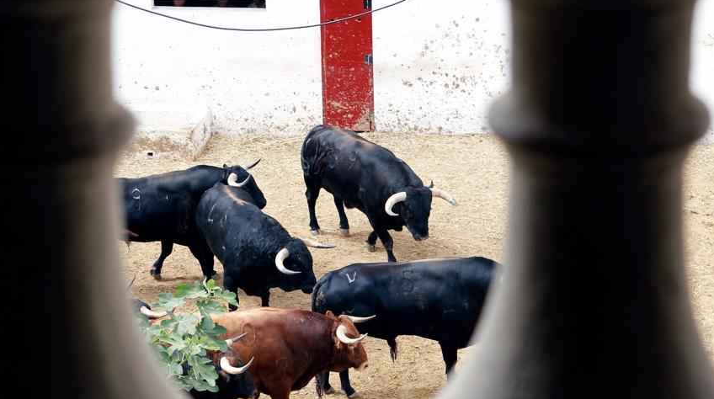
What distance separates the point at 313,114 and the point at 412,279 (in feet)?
34.3

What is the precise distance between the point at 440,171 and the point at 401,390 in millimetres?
7924

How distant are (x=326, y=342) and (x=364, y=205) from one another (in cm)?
536

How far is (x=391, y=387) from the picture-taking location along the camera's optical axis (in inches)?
594

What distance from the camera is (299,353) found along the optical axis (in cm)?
1359

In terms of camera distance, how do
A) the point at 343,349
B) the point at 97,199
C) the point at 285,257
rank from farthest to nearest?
the point at 285,257 > the point at 343,349 > the point at 97,199

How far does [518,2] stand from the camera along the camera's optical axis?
116cm

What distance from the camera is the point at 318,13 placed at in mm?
24309

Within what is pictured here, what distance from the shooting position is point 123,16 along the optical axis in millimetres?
24780

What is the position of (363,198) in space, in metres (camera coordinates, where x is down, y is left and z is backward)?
(-0.01, -0.05, -18.94)

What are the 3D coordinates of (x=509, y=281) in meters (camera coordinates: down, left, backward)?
(0.04, -0.08, -1.26)

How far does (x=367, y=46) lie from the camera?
24499 millimetres

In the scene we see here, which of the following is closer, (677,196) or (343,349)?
(677,196)

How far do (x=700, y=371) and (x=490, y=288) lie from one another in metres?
13.5

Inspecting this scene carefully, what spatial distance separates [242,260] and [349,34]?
27.0ft

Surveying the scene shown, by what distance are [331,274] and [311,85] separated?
33.1 feet

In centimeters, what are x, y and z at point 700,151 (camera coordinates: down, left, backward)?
(-47, -334, -2369)

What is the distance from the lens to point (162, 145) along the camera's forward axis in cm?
2342

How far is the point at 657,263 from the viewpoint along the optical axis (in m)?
1.23

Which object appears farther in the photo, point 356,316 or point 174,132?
point 174,132

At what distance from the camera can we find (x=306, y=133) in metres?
25.2

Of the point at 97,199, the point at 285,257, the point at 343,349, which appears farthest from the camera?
the point at 285,257
